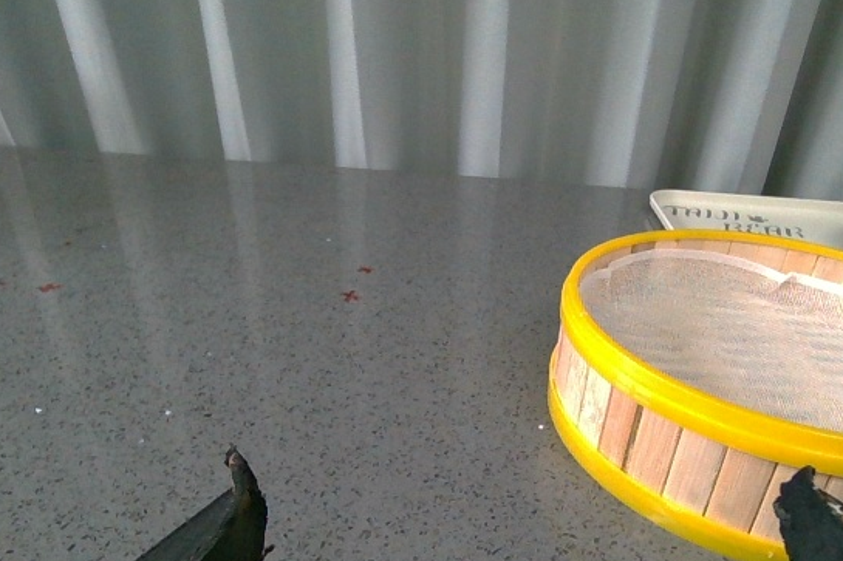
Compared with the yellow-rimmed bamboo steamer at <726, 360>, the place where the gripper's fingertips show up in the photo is lower.
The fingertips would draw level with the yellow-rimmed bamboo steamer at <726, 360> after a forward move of 21 cm.
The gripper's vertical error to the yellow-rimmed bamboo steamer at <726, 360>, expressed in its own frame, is 9 cm down.
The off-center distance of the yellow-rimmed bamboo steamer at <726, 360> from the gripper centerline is 13 cm right.
